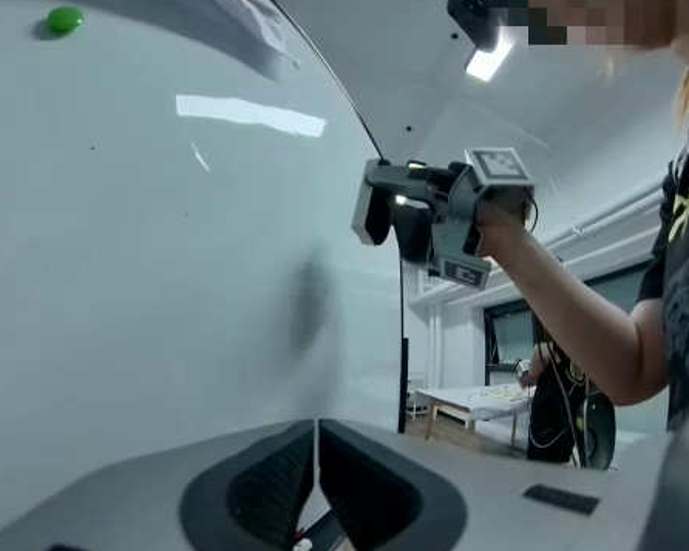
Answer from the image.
[request] Tell me which of point (113, 361) and point (234, 292) is more distant from the lens. Return JSON.
[reply] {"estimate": "point (234, 292)"}
[request] Tell me which of point (306, 386) and point (450, 337) is more distant from the lens. Return JSON.
[reply] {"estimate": "point (450, 337)"}
[request] Tell me which of point (450, 377) and point (241, 102) is more distant from the lens. Return JSON.
[reply] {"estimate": "point (450, 377)"}
[request] Would point (132, 283) be more than 4.8 cm from the camera in this shot? Return JSON.
[reply] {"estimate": true}
